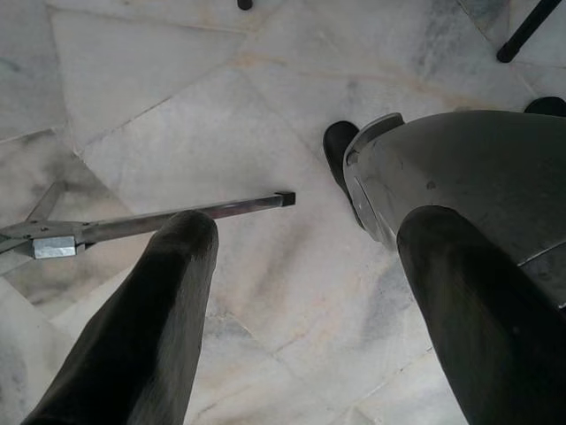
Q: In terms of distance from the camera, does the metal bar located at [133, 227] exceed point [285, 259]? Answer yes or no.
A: No
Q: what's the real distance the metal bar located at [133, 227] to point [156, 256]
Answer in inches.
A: 14.2 inches
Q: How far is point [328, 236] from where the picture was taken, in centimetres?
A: 62.6 centimetres
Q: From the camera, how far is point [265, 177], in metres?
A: 0.615 metres
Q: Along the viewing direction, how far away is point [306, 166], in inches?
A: 23.8 inches
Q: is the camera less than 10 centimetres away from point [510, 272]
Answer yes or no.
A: Yes
